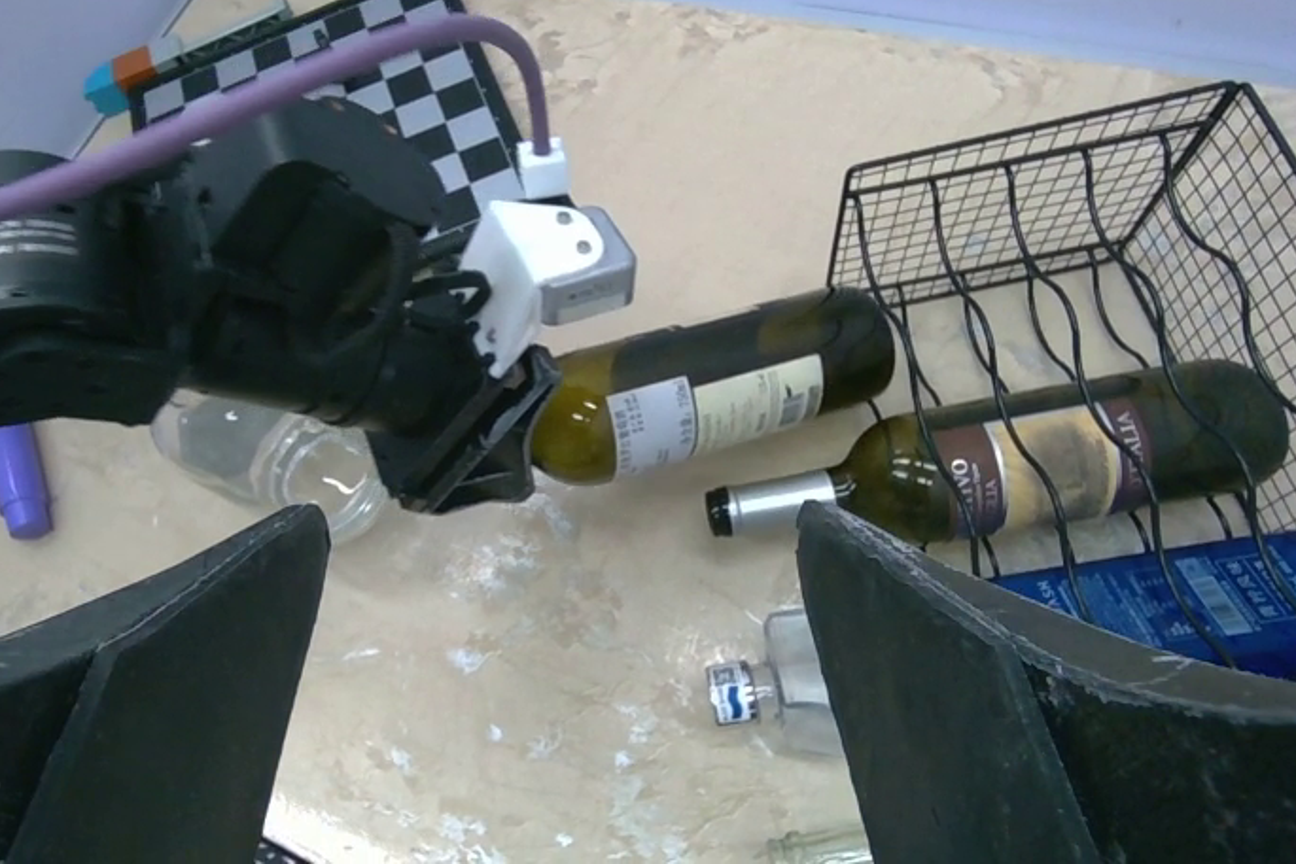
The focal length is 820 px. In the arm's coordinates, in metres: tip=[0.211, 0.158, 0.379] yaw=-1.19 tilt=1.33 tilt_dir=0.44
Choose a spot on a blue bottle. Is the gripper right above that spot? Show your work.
Blue bottle: at (1276, 645)
Spot straight below the gripper: (692, 782)
Offset right in the image ≈ 0.271 m
Offset up in the image ≈ 0.044 m
Image right, in the arm's axes = (cos(yaw), sin(yaw)) = (cos(-1.19), sin(-1.19)) = (0.372, -0.928)
Image up, in the arm's axes = (-sin(yaw), cos(yaw)) = (0.928, 0.372)
Move = offset right · image right + offset up · image up = 0.271 · (0.372, -0.928) + 0.044 · (0.928, 0.372) = (0.142, -0.235) m
Target = tip + move = (0.211, 0.158) + (0.142, -0.235) = (0.353, -0.077) m
Distance to move = √(0.142² + (-0.235)²) = 0.275 m
Lined up (within 0.02 m)? 0.275 ≥ 0.02, so no
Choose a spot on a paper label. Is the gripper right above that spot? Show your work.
Paper label: at (1092, 471)
Spot straight below the gripper: (692, 782)
Offset right in the image ≈ 0.217 m
Offset up in the image ≈ 0.132 m
Image right, in the arm's axes = (cos(yaw), sin(yaw)) = (cos(-1.19), sin(-1.19)) = (0.372, -0.928)
Image up, in the arm's axes = (-sin(yaw), cos(yaw)) = (0.928, 0.372)
Move = offset right · image right + offset up · image up = 0.217 · (0.372, -0.928) + 0.132 · (0.928, 0.372) = (0.203, -0.152) m
Target = tip + move = (0.211, 0.158) + (0.203, -0.152) = (0.414, 0.006) m
Distance to move = √(0.203² + (-0.152)²) = 0.254 m
Lined up (within 0.02 m)? 0.254 ≥ 0.02, so no
